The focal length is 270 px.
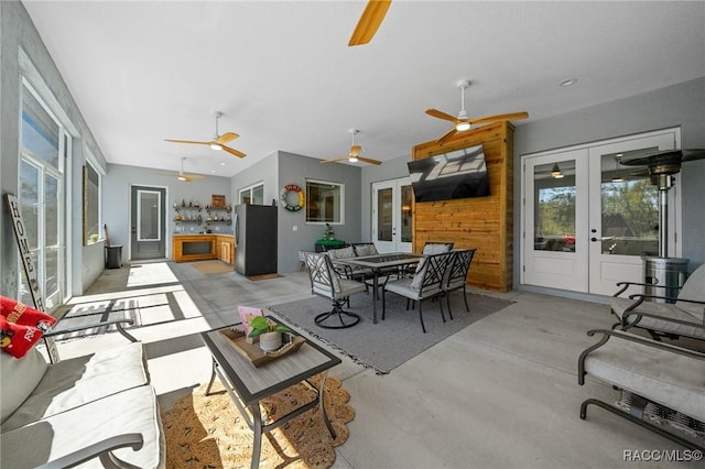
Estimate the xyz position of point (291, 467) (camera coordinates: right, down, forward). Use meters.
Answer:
(-0.30, 1.14, 1.31)

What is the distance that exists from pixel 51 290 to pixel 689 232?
27.3ft

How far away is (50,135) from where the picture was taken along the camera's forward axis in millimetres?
3520

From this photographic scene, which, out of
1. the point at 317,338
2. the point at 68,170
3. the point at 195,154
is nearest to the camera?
the point at 317,338

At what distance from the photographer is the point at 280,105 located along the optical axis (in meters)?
4.03

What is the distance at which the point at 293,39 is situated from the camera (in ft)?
8.62

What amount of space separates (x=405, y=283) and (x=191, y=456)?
2.53 m

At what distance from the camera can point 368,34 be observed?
5.70ft

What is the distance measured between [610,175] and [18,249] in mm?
6882

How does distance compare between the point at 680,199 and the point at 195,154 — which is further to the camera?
the point at 195,154

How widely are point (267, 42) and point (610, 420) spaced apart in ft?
13.3

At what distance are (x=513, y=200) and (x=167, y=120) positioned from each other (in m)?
6.26

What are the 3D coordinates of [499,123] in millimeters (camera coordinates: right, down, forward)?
(2520, -1897, 4570)

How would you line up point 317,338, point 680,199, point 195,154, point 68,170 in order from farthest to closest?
point 195,154, point 68,170, point 680,199, point 317,338

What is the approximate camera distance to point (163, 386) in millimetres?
1940

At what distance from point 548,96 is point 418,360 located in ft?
13.1

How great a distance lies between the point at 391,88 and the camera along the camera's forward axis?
355 cm

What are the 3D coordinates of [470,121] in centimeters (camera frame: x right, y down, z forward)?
(150, -143, 338)

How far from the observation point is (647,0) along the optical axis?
2.19 m

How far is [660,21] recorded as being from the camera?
2400 mm

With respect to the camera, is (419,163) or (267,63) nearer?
(267,63)

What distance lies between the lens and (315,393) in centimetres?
188

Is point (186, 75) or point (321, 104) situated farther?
point (321, 104)
